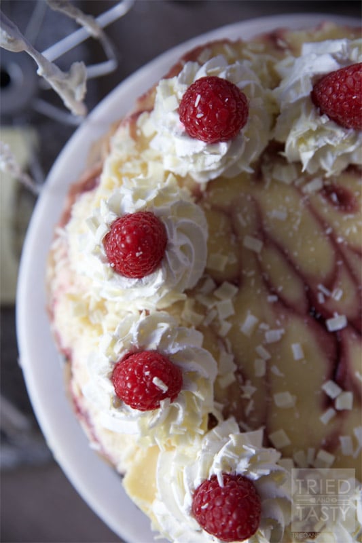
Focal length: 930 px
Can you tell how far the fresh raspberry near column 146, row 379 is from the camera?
about 28.8 cm
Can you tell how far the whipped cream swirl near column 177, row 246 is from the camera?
about 30.6 cm
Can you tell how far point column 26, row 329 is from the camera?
about 36.9 cm
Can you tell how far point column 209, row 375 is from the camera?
about 30.9 cm
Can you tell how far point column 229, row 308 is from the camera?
about 32.3 cm
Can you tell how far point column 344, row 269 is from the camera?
about 33.0 cm
